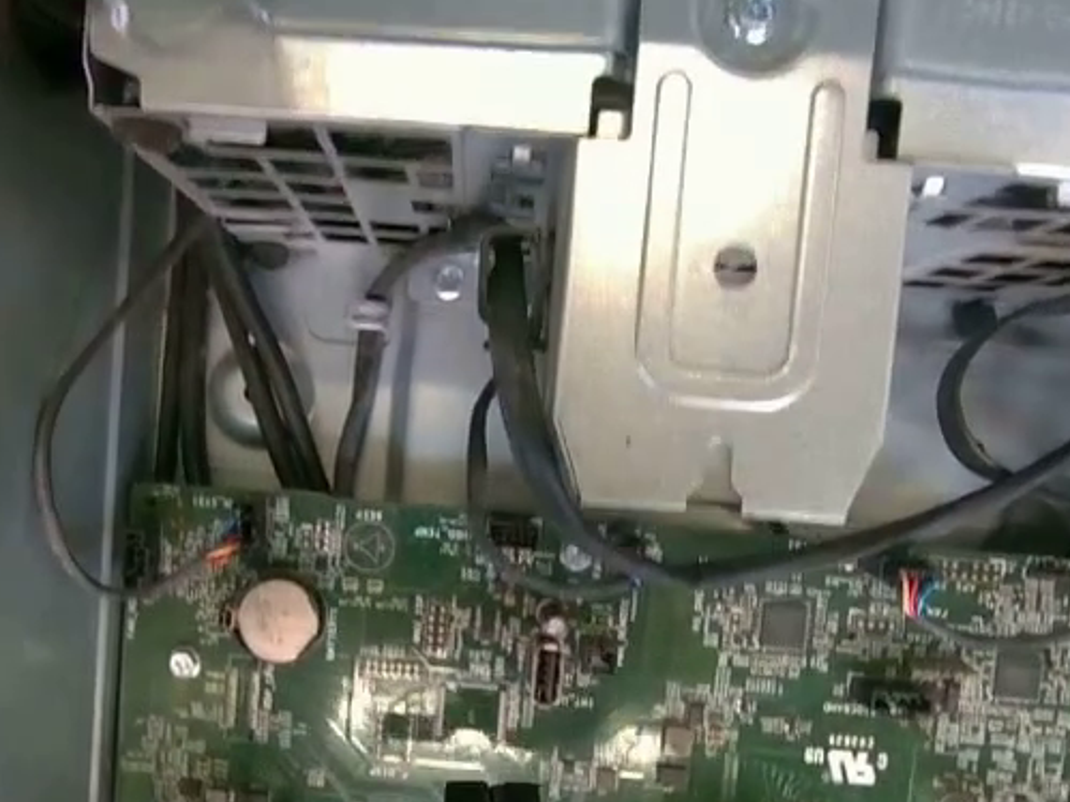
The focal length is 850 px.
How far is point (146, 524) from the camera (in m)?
0.21
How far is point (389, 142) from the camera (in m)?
0.14
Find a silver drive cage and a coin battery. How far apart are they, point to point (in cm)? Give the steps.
Silver drive cage: pixel (723, 243), depth ≈ 12.2 cm
Coin battery: pixel (277, 616), depth ≈ 20.4 cm
Offset in the image plane ≈ 10.4 cm
Depth offset = 20.4 - 12.2 = 8.2 cm
Distance = sqrt(offset in the image plane^2 + depth offset^2) = sqrt(10.4^2 + 8.2^2) = 13.2 cm
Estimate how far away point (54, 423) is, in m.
0.17
